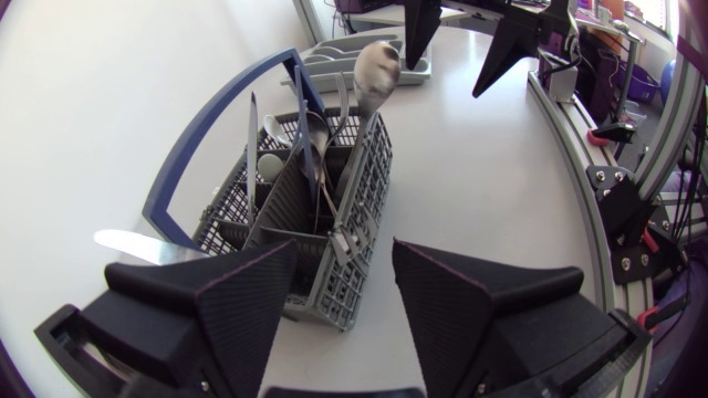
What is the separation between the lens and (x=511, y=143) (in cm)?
32.3

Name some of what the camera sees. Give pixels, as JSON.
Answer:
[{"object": "grey organizer tray", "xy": [352, 53]}]

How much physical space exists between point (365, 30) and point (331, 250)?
4.529 ft

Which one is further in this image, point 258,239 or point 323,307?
point 258,239

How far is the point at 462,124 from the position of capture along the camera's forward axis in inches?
15.00

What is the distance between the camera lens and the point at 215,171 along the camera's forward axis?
50.6 cm

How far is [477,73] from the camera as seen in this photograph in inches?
18.72

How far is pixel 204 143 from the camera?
2.072 ft

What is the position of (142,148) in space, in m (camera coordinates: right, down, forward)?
(-0.542, -0.085, 0.512)

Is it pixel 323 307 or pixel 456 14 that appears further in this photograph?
pixel 456 14

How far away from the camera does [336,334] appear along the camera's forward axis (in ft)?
0.751

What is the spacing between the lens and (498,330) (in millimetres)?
33

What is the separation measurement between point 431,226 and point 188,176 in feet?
1.825

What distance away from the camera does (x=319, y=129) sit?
0.848ft

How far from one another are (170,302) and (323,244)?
161 millimetres

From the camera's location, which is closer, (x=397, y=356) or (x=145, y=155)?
(x=397, y=356)

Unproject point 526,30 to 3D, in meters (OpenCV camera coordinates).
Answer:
(0.148, -0.122, 0.135)

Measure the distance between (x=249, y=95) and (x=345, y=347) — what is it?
0.773m
